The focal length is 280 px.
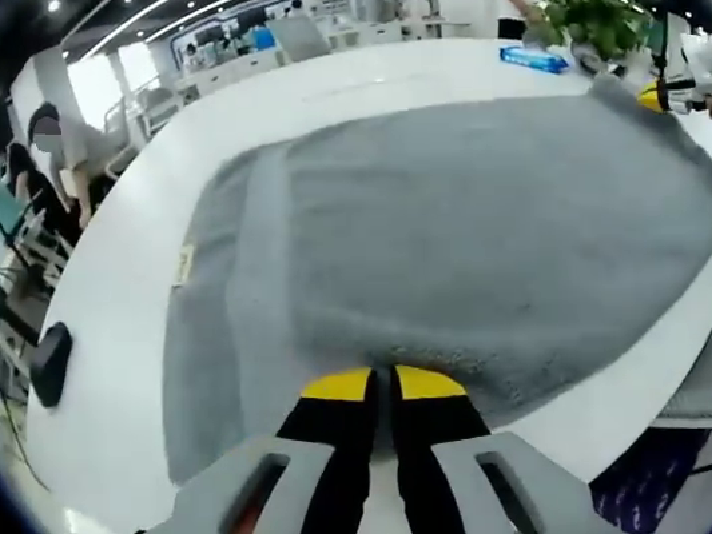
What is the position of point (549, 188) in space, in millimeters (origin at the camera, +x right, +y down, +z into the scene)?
(153, -60, 180)

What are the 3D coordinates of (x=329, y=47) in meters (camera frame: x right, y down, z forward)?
(-0.206, -1.429, 1.446)

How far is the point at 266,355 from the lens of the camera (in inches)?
5.64

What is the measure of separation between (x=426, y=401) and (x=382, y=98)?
399mm

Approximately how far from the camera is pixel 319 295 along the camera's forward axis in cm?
16.2

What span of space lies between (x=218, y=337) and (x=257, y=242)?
77 mm

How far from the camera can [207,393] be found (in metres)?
0.133

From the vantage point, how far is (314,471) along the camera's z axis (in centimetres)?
5.4

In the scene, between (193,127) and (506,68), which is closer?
(506,68)

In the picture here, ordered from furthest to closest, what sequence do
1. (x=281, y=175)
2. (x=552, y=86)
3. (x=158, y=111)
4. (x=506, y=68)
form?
(x=158, y=111), (x=506, y=68), (x=552, y=86), (x=281, y=175)

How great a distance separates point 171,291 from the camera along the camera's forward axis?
189mm

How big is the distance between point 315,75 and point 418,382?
2.300 feet

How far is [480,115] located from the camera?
27.8 cm

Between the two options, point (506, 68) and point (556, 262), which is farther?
point (506, 68)

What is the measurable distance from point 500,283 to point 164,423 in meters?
0.214

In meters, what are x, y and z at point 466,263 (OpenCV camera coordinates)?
(0.064, -0.002, 0.155)

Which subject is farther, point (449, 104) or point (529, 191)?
point (449, 104)

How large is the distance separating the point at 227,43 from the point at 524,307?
5910mm

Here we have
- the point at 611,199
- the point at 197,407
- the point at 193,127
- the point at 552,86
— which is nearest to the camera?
the point at 197,407

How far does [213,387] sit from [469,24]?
3.652 metres

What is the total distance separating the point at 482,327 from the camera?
127 mm

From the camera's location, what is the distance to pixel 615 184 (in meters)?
0.166

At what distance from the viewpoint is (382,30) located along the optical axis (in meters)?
1.970
